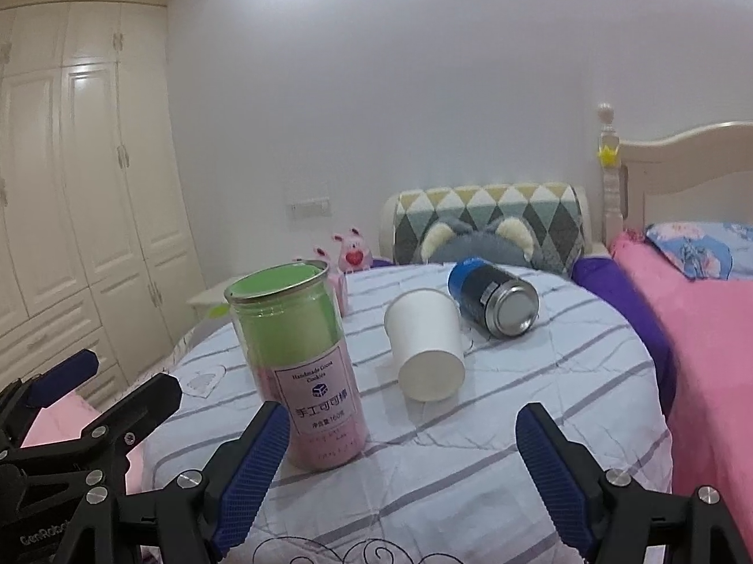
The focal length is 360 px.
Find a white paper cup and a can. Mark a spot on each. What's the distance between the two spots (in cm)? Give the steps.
White paper cup: pixel (422, 319), depth ≈ 28.9 cm
Can: pixel (284, 309), depth ≈ 18.3 cm
Gap in the image plane ≈ 7.9 cm
Depth gap = 28.9 − 18.3 = 10.6 cm
Total distance = √(gap in the image plane² + depth gap²) = √(7.9² + 10.6²) = 13.2 cm
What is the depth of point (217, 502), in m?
0.06
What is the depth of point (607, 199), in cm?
107.8
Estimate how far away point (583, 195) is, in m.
1.06
